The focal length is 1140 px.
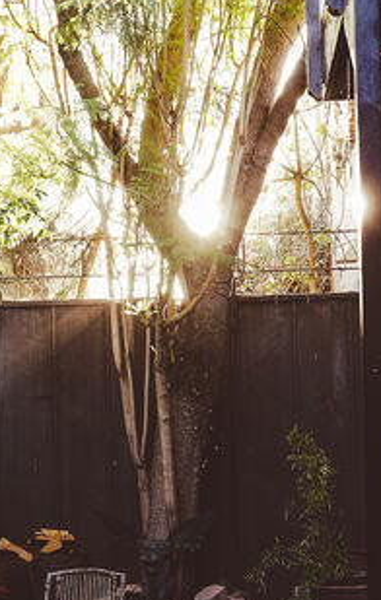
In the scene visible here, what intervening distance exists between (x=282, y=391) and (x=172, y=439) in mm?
1259

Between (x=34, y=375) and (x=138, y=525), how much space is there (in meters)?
1.62

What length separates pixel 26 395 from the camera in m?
10.2

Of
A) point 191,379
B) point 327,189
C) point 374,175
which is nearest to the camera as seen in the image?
point 374,175

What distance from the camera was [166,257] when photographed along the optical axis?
8.89 metres

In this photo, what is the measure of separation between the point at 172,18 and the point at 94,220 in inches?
81.9

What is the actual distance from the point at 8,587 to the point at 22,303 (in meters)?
2.49

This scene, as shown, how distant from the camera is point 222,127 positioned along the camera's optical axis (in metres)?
8.95

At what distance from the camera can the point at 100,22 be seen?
8389 millimetres

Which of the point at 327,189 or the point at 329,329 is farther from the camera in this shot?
the point at 327,189

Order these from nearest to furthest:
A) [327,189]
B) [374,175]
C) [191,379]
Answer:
[374,175] → [191,379] → [327,189]

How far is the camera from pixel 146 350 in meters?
9.70

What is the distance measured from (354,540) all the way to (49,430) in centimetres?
281

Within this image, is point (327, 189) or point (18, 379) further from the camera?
point (327, 189)

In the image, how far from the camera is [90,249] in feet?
43.9

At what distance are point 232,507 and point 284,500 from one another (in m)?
0.45

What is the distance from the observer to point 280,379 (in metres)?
9.97

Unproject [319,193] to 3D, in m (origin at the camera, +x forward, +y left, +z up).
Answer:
(17.39, -1.93, 1.61)

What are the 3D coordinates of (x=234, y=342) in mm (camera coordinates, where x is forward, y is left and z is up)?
(9961, -373, -369)

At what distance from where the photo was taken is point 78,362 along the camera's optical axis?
10.2 meters

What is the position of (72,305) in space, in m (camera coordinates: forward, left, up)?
(10.14, 1.05, -0.05)

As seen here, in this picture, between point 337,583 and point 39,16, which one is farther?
point 39,16

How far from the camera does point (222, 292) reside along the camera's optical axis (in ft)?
30.7
